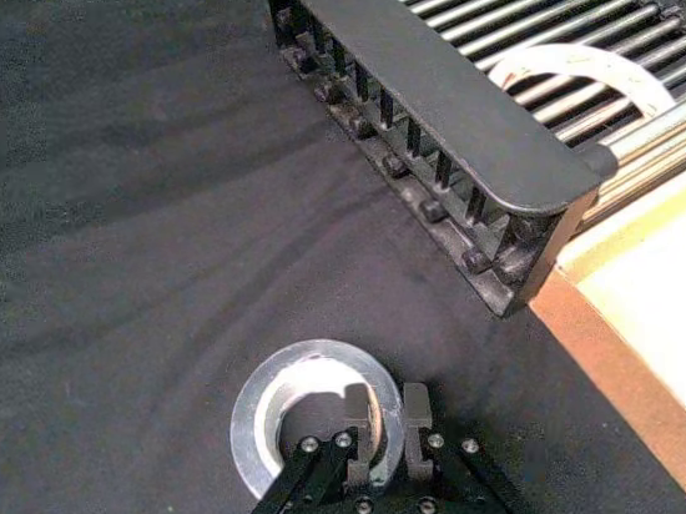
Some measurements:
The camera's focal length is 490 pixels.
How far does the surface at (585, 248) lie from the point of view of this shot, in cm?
Around 17.4 centimeters.
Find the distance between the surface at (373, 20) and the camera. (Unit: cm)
Around 17.6 centimeters.
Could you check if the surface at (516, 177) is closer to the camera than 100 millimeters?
No.
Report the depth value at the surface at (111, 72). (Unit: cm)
Around 31.1 centimeters.
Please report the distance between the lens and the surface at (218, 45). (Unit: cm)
Around 31.6 centimeters.
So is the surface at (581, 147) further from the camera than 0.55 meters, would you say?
No.
